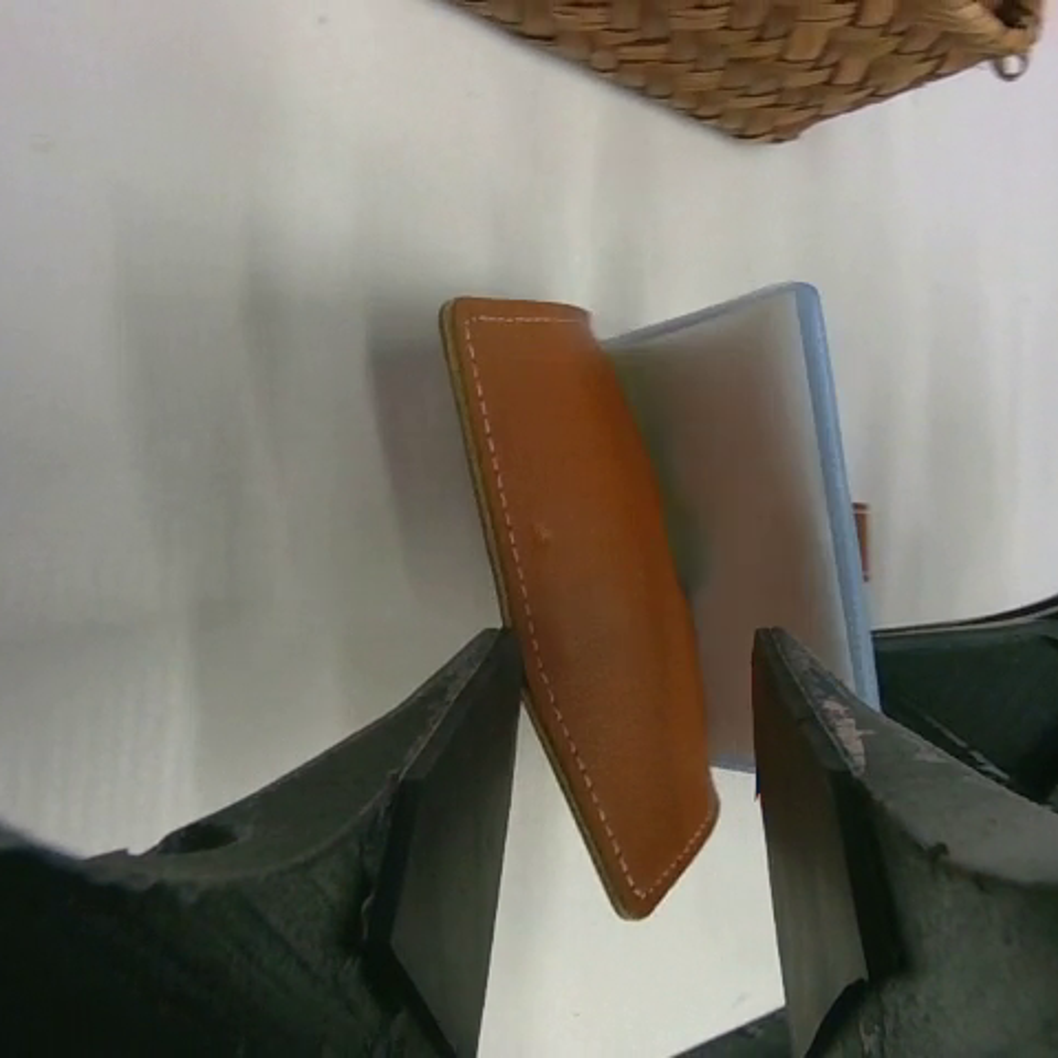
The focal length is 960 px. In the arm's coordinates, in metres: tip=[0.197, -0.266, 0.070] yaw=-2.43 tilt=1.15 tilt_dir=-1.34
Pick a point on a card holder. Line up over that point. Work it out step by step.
Card holder: at (571, 505)
Spot straight below the gripper: (595, 649)
Offset right in the image ≈ -0.002 m
Offset up in the image ≈ 0.023 m
Image right, in the arm's axes = (cos(yaw), sin(yaw)) = (cos(-2.43), sin(-2.43)) = (-0.757, -0.653)
Image up, in the arm's axes = (-sin(yaw), cos(yaw)) = (0.653, -0.757)
Move = offset right × image right + offset up × image up = -0.002 × (-0.757, -0.653) + 0.023 × (0.653, -0.757) = (0.017, -0.016) m
Target = tip + move = (0.197, -0.266) + (0.017, -0.016) = (0.214, -0.282) m
Distance to move = √(0.017² + (-0.016)²) = 0.023 m
Lined up to begin with (within 0.02 m)? 0.023 ≥ 0.02, so no
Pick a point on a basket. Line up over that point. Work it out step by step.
Basket: at (765, 67)
Spot straight below the gripper: (595, 649)
Offset right in the image ≈ 0.068 m
Offset up in the image ≈ 0.131 m
Image right, in the arm's axes = (cos(yaw), sin(yaw)) = (cos(-2.43), sin(-2.43)) = (-0.757, -0.653)
Image up, in the arm's axes = (-sin(yaw), cos(yaw)) = (0.653, -0.757)
Move = offset right × image right + offset up × image up = 0.068 × (-0.757, -0.653) + 0.131 × (0.653, -0.757) = (0.034, -0.144) m
Target = tip + move = (0.197, -0.266) + (0.034, -0.144) = (0.231, -0.410) m
Distance to move = √(0.034² + (-0.144)²) = 0.148 m
Lined up to begin with (within 0.02 m)? 0.148 ≥ 0.02, so no
